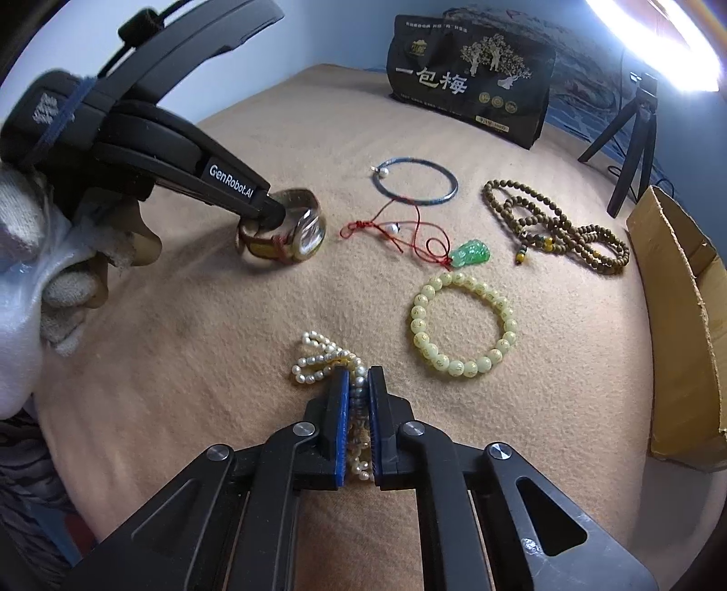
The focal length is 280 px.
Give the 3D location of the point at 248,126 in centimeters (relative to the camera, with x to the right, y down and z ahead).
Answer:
(-14.5, -23.4, 29.8)

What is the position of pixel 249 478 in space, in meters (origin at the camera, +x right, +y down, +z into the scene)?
(-0.029, 0.048, 0.060)

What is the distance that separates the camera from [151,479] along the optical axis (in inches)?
3.84

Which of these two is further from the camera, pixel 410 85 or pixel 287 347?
pixel 410 85

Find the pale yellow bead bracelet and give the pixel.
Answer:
(464, 318)

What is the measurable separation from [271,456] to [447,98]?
415 mm

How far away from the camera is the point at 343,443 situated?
73 millimetres

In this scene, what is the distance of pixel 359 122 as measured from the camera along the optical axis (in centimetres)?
28.2

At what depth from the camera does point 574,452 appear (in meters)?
0.097

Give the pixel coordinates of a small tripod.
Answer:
(636,123)

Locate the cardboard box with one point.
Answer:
(682, 318)

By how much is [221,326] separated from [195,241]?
85 millimetres

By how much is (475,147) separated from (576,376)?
9.77 inches

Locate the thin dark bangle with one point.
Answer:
[416,182]

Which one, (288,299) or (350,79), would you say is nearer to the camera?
(288,299)

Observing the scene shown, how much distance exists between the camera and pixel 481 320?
0.463 ft

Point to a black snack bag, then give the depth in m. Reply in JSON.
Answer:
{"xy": [468, 77], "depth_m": 0.255}

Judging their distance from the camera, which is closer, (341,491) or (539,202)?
(341,491)

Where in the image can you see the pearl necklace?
[318, 359]

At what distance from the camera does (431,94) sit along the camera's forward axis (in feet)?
0.986

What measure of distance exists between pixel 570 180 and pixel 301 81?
0.498 metres

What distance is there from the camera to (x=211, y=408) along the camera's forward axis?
4.79 inches

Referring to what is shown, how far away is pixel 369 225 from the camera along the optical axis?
7.03 inches
